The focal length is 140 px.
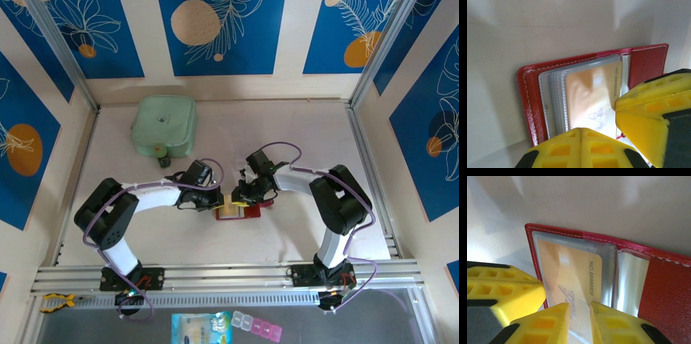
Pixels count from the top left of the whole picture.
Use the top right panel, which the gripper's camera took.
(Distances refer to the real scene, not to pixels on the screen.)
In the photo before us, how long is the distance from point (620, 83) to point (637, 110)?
3.1 cm

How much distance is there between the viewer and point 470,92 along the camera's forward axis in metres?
0.064

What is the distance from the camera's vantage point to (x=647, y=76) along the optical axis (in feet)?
0.503

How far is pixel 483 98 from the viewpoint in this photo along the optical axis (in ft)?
0.224

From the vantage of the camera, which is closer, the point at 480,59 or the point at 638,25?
the point at 480,59

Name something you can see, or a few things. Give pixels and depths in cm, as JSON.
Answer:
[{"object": "card holder", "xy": [530, 94], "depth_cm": 7.6}, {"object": "yellowish-gold credit card", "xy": [589, 91], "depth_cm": 9.6}]

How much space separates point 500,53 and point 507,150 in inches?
2.29

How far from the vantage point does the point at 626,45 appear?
126mm

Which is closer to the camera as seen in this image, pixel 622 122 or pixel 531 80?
pixel 531 80

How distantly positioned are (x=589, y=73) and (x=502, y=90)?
0.052 meters

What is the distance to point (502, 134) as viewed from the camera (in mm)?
79

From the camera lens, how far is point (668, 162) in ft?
0.251

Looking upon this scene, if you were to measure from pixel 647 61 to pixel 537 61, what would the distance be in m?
0.115

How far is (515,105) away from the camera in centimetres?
7.9

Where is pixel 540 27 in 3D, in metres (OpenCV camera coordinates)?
(-0.021, -0.031, 0.076)

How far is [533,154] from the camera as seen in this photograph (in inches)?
2.37

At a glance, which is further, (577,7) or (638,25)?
(638,25)

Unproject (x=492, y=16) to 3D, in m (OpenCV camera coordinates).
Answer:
(-0.039, -0.030, 0.062)
